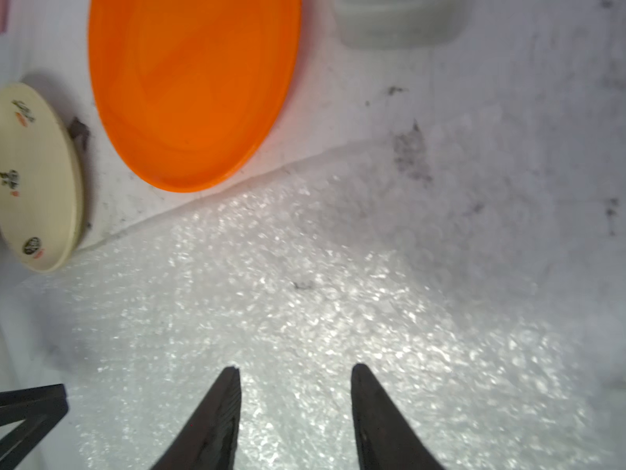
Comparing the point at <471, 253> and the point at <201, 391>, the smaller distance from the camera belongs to the point at <471, 253>.
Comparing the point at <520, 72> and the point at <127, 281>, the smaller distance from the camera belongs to the point at <520, 72>.
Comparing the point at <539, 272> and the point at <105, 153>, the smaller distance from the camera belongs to the point at <539, 272>.
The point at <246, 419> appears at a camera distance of 180 mm.
